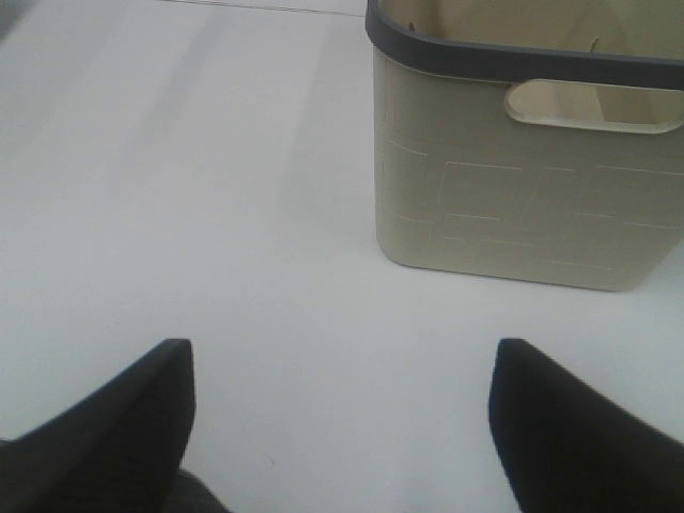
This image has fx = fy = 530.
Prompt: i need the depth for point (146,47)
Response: around 0.62 m

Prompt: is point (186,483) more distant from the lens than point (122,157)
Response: no

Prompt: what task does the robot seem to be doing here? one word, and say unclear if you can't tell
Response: unclear

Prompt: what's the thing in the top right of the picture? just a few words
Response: a beige plastic basket

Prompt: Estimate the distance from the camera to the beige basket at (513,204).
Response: around 0.35 m

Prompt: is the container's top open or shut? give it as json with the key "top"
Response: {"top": "open"}

